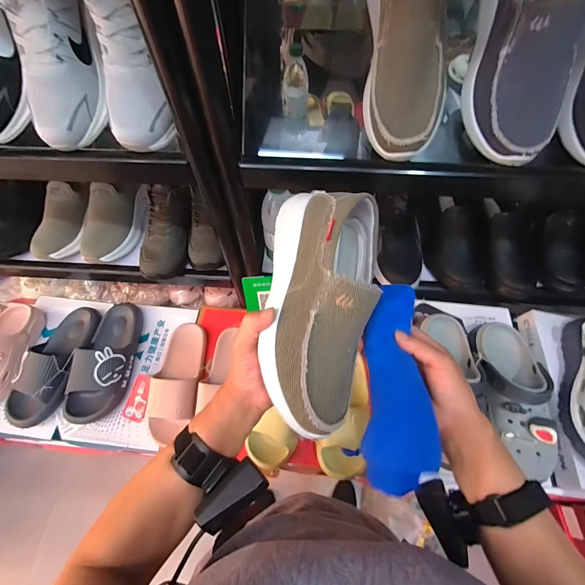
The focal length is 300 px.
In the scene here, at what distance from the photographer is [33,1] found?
0.33 meters

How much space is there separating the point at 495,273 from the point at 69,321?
939 millimetres

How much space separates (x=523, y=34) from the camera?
0.33 m

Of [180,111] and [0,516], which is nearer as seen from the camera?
[180,111]

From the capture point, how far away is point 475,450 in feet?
0.99

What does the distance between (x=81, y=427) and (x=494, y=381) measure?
2.582 ft

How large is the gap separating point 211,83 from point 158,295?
56.7 cm

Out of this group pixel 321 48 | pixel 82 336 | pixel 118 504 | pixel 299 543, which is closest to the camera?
pixel 299 543

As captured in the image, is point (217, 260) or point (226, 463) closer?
point (226, 463)

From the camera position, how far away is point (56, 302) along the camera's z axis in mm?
775

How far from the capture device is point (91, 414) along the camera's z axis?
61.7 centimetres

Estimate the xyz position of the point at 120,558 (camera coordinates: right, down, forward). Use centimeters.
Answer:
(-15.3, 23.5, 26.9)

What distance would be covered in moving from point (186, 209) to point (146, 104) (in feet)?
0.91

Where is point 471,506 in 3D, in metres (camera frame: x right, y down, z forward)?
(0.178, 0.213, 0.302)

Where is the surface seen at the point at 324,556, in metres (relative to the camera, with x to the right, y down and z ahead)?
(0.023, 0.191, 0.220)

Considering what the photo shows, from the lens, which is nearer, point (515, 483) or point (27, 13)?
point (515, 483)

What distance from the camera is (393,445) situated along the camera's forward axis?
30.8 centimetres

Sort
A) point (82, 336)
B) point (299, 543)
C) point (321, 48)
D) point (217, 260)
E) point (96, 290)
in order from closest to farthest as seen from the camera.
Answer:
point (299, 543) < point (217, 260) < point (82, 336) < point (96, 290) < point (321, 48)

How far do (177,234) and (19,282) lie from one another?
1.692 feet

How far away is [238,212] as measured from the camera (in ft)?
1.55

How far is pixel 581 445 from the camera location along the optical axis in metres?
0.46

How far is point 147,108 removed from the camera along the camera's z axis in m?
0.38

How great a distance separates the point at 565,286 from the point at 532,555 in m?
0.52
